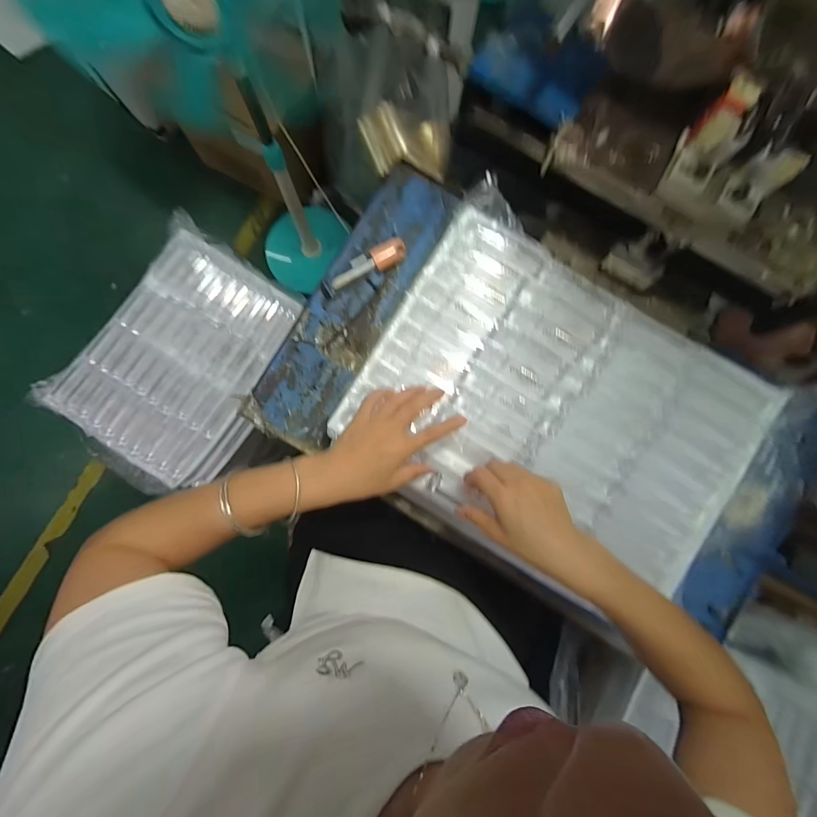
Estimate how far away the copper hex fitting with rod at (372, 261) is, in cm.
46.4
